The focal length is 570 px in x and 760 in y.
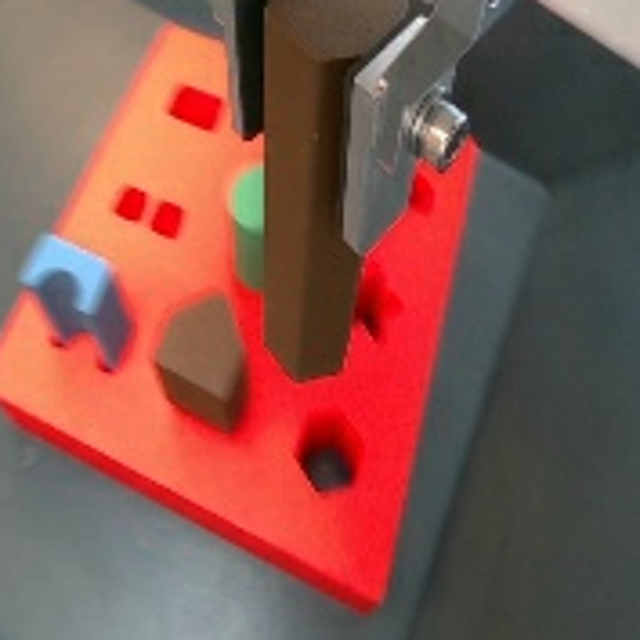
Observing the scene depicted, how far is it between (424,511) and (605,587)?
0.104m

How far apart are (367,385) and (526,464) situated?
0.093 metres

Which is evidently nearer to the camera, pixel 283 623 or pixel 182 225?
pixel 283 623

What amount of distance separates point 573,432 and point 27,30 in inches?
18.51

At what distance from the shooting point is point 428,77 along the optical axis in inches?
4.44

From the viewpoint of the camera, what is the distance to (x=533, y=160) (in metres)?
0.421

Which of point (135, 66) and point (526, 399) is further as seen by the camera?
point (135, 66)

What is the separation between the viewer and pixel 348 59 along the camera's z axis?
0.118 m

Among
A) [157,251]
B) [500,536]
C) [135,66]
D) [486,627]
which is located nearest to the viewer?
[486,627]

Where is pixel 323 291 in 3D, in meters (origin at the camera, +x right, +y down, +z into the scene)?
(0.001, -0.007, 0.171)

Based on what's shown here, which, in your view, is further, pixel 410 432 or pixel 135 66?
pixel 135 66

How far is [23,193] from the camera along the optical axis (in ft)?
1.309

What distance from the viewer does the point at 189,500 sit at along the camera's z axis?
289 millimetres

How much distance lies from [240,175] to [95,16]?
0.872 feet

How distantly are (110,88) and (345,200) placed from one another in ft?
1.208

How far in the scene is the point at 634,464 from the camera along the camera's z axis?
27.9 centimetres

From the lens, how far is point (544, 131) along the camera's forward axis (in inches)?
15.88

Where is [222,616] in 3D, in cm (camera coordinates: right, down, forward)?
(-5.4, 12.2, 31.6)

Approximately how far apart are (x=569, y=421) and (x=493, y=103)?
0.186 m

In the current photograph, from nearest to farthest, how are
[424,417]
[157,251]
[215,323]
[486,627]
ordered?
1. [215,323]
2. [486,627]
3. [157,251]
4. [424,417]

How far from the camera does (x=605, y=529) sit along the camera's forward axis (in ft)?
0.897

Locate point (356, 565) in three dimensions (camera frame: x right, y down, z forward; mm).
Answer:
(17, 89, 282)

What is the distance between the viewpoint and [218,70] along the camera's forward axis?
15.21 inches
